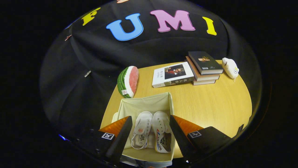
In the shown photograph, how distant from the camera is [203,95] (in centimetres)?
36.0

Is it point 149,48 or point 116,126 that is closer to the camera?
point 116,126

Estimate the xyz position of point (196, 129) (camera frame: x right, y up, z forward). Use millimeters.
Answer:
(66, -71, 80)

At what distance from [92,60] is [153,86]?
81.3cm

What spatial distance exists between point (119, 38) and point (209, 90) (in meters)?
0.858

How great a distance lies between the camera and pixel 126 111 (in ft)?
0.983

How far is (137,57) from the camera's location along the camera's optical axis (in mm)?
697

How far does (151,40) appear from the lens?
0.557 meters

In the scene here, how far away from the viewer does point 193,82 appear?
0.423 m

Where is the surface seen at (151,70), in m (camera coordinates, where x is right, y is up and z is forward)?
(0.001, 0.165, 0.659)

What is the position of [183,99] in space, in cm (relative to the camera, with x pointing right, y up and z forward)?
(17.7, -7.9, 39.3)

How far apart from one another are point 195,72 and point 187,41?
0.422m

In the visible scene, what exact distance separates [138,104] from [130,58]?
59.3 cm

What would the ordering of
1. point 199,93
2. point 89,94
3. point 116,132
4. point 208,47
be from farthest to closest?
point 89,94 > point 208,47 > point 199,93 > point 116,132

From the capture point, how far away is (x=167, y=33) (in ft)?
1.626

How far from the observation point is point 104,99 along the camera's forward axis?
87.3cm

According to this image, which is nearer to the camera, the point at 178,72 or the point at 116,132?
the point at 116,132

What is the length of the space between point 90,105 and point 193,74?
3.516 ft

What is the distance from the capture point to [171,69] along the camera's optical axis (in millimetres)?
507

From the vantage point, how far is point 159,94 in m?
0.256

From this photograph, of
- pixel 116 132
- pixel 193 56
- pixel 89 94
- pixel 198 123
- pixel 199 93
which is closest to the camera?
pixel 116 132

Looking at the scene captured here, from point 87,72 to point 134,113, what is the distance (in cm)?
87.1
